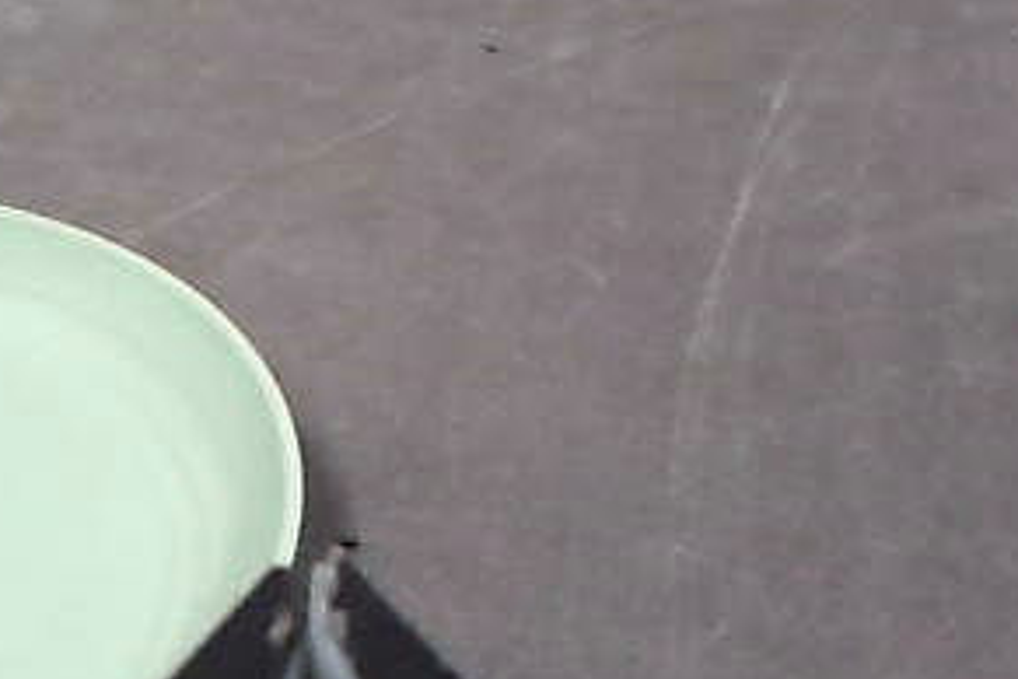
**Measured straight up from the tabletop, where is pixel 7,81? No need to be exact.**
Its height is 0.00 metres.

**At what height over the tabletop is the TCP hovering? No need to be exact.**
I'd estimate 0.12 metres.

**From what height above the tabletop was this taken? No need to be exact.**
It's 0.22 metres up.

